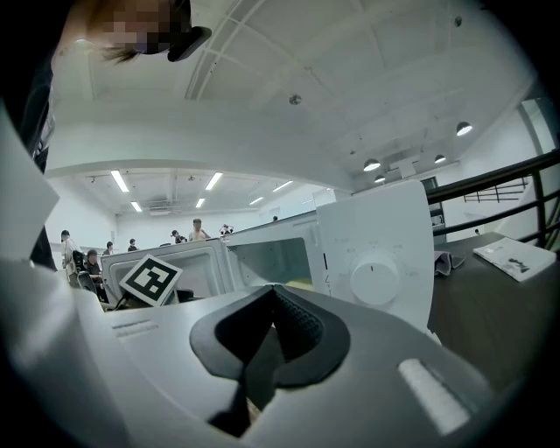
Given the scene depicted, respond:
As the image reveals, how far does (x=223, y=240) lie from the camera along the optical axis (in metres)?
0.385

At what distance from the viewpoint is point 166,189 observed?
3.540 metres

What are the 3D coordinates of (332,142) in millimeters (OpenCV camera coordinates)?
(1569, -2227, 3253)

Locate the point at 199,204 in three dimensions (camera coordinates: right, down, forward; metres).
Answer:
(-3.085, -0.668, 4.828)

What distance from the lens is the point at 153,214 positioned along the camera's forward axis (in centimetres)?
399.9

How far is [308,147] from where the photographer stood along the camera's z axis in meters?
3.237

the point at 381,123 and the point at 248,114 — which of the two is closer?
the point at 248,114

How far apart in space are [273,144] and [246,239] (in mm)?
2767

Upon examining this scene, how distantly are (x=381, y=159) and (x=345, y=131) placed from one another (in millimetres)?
2340

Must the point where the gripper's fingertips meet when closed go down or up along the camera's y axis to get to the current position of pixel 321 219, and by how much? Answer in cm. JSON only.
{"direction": "up", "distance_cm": 5.5}

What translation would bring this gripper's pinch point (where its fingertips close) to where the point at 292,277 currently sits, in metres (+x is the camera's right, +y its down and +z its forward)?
(0.076, 0.188, 0.426)

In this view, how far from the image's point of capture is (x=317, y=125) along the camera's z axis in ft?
8.877

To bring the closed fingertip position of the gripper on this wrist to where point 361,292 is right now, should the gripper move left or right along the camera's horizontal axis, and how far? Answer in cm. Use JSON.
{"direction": "right", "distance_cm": 7.6}

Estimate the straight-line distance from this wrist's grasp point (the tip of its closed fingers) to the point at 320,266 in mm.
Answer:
90

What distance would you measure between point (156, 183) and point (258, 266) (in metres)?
4.615

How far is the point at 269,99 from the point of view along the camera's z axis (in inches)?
79.03

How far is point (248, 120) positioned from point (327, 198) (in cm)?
416.1

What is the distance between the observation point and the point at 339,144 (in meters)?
3.347

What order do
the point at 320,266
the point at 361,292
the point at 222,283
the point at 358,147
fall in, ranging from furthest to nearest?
the point at 358,147
the point at 222,283
the point at 320,266
the point at 361,292

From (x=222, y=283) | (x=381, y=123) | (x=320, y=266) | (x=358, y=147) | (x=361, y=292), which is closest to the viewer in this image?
(x=361, y=292)

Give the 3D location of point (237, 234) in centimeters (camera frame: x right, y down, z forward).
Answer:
(-9.6, 3.4, 31.8)

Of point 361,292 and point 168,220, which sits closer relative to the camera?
point 361,292

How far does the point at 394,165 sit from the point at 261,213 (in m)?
5.937

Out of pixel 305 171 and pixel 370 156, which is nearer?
pixel 305 171

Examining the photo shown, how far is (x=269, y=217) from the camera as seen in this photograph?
5656 mm

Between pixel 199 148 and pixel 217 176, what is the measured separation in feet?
6.323

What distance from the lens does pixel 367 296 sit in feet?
0.281
